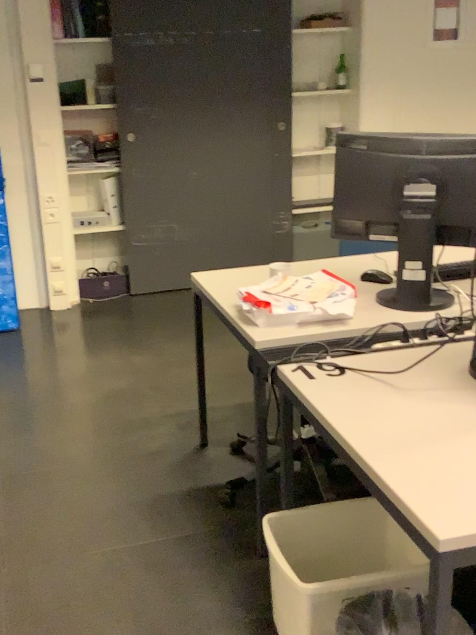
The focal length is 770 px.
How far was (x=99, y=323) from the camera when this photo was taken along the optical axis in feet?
15.3

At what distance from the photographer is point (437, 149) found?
2406mm

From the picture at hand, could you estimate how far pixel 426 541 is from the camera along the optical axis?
1.32 meters

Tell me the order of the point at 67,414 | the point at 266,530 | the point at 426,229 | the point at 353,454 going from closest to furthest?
the point at 353,454 → the point at 266,530 → the point at 426,229 → the point at 67,414

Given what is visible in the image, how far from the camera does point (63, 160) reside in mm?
4737

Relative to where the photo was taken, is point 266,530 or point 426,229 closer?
point 266,530

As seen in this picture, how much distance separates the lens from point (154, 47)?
186 inches

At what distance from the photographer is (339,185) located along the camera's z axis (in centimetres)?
254

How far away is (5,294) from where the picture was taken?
174 inches

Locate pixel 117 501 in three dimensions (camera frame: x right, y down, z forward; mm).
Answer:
(-432, 661, 2768)

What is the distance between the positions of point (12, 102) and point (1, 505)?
2.72 m

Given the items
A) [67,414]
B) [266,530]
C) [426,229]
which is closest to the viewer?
[266,530]

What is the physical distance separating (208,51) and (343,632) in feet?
12.8

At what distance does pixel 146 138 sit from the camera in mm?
4874

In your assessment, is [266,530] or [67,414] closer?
[266,530]

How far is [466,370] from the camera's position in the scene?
6.43 ft

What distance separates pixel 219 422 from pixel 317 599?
5.36ft

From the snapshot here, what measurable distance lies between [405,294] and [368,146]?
0.49 meters

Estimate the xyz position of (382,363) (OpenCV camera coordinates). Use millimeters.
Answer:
(379, 120, 2047)

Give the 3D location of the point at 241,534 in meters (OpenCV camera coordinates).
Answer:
(0.01, 0.72, 2.58)

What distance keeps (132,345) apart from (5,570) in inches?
78.8

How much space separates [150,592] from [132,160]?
10.4 feet
